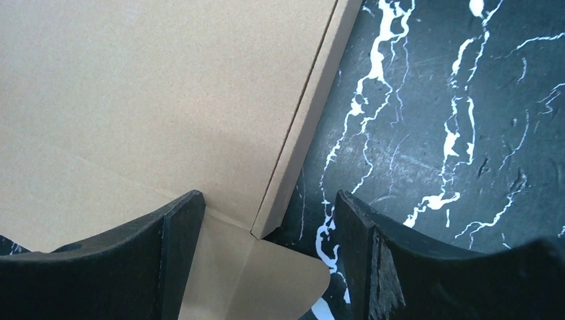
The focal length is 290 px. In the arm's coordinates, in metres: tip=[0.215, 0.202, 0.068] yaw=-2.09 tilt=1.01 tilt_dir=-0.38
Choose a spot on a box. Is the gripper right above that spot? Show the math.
Box: pixel (163, 93)
Going straight down, the gripper lands at: (267, 197)
Offset right in the image ~ -0.058 m
Offset up in the image ~ 0.058 m
Image right, in the arm's axes = (cos(yaw), sin(yaw)) = (cos(-2.09), sin(-2.09)) = (-0.496, -0.868)
Image up, in the arm's axes = (-sin(yaw), cos(yaw)) = (0.868, -0.496)
Move = offset right * image right + offset up * image up = -0.058 * (-0.496, -0.868) + 0.058 * (0.868, -0.496) = (0.079, 0.022) m
Target = tip + move = (0.215, 0.202) + (0.079, 0.022) = (0.294, 0.224) m
Length of the move = sqrt(0.079**2 + 0.022**2) = 0.082 m
Lined up (within 0.02 m)? 0.082 >= 0.02, so no
